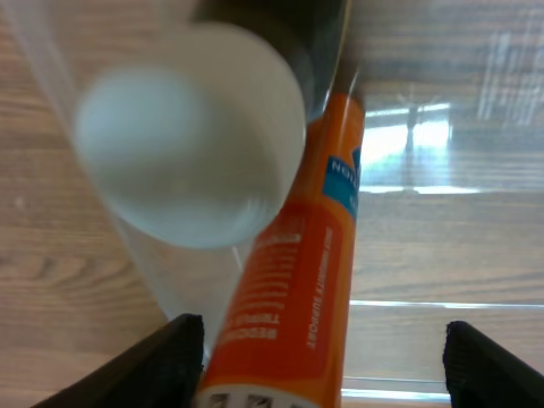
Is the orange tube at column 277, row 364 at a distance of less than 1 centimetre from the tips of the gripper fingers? No
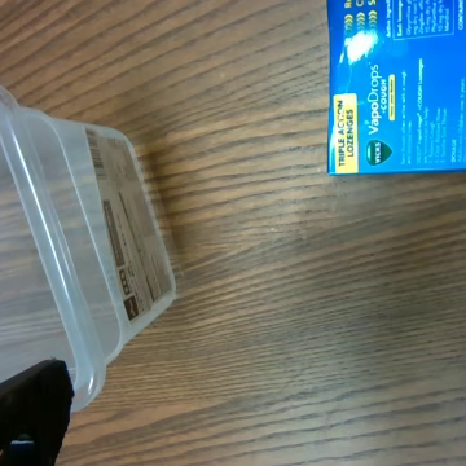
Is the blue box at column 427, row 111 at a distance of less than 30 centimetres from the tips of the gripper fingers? Yes
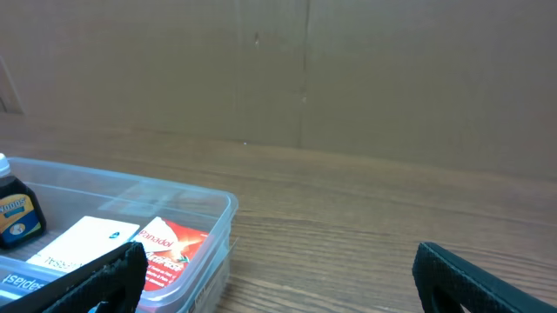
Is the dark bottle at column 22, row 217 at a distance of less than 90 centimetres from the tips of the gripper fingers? Yes
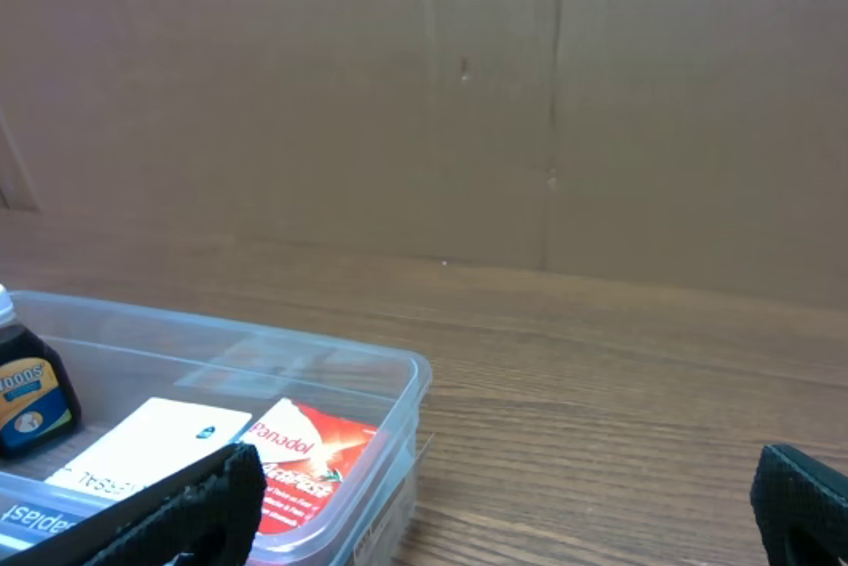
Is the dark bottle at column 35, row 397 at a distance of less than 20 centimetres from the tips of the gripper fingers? No
